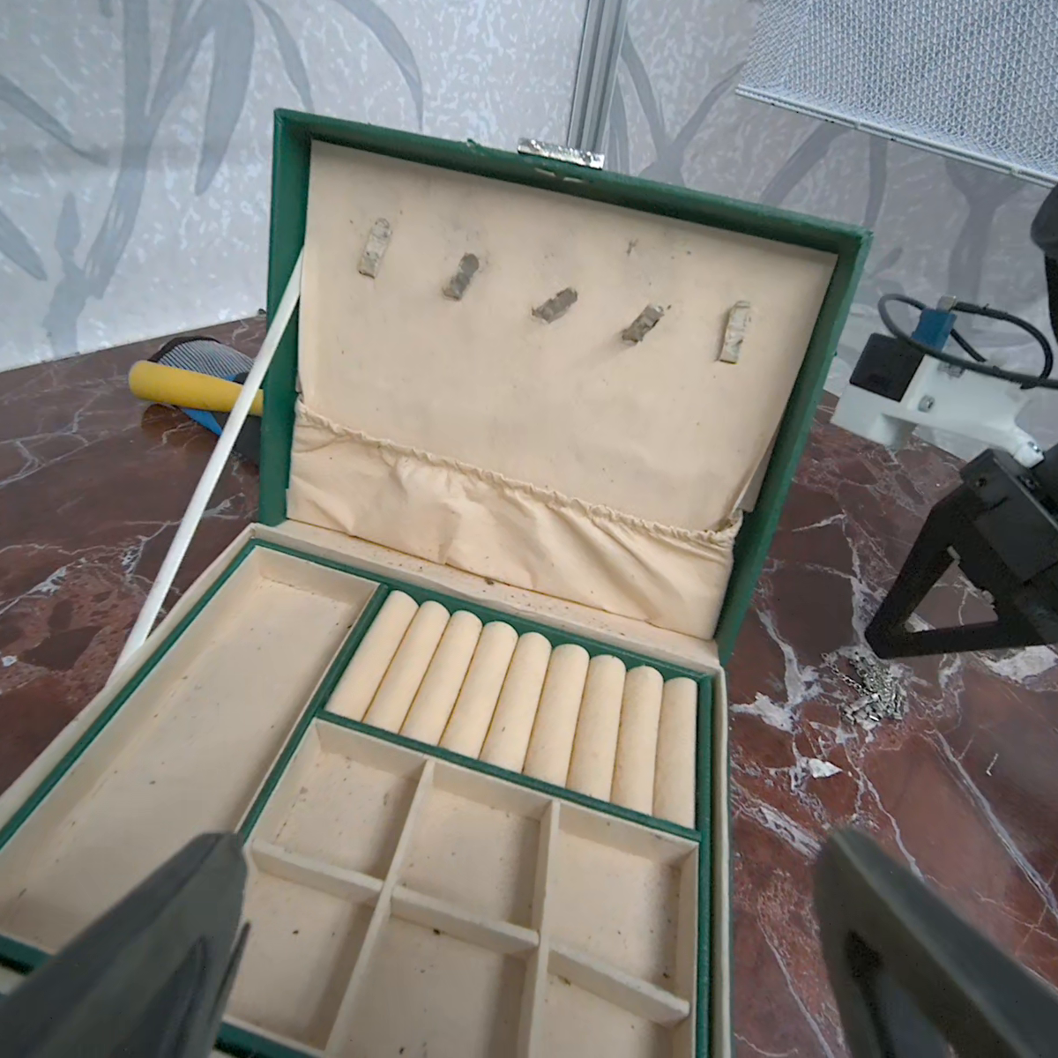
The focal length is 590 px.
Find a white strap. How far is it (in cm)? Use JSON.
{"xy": [294, 284], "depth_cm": 26.2}
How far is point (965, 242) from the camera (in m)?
0.546
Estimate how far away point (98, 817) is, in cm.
20.0
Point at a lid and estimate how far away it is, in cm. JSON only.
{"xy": [541, 387], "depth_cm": 26.3}
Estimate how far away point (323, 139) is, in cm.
24.5
